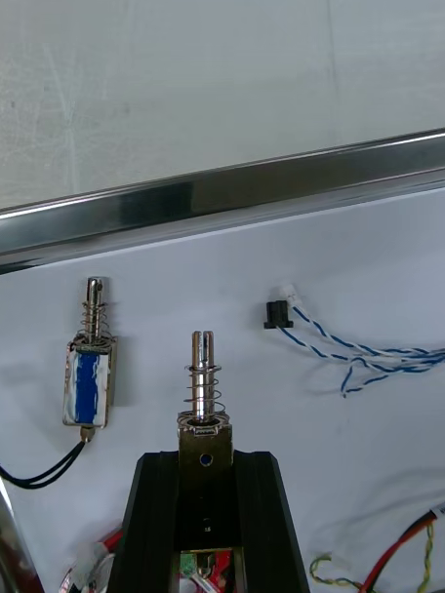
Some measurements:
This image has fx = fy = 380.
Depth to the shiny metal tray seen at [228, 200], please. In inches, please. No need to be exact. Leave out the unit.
4
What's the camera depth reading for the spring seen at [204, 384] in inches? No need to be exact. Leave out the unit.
4
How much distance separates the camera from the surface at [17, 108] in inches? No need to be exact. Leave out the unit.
5
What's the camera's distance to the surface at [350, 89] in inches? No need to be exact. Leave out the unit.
5
